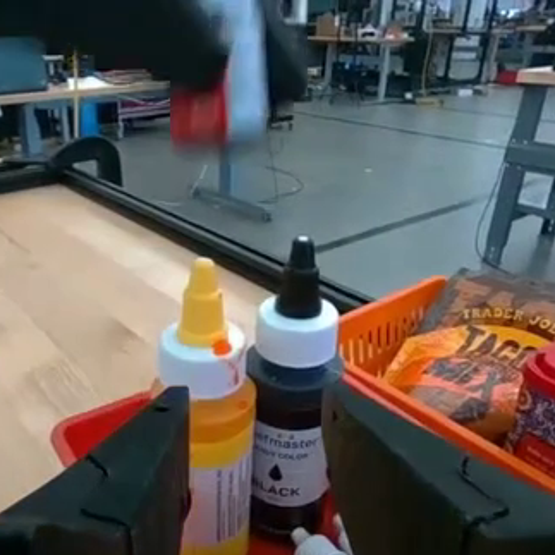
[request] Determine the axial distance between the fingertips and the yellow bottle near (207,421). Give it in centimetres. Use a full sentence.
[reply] The along-axis distance from the fingertips to the yellow bottle near (207,421) works out to 4.8 cm.
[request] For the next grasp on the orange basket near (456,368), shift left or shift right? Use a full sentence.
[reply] With respect to the fingers, the orange basket near (456,368) is located on the right.
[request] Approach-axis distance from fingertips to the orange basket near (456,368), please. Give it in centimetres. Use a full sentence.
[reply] For the fingertips to be even with the orange basket near (456,368), the arm must advance 12.7 cm.
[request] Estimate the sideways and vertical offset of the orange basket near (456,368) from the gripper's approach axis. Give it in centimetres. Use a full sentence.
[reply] The sideways and vertical offset from the gripper's axis to the orange basket near (456,368) is 10.3 cm right and 5.5 cm down.
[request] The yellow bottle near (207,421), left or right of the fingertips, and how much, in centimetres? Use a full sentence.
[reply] Seen from the wrist camera, the yellow bottle near (207,421) is offset from the fingertips by 0.9 cm left.
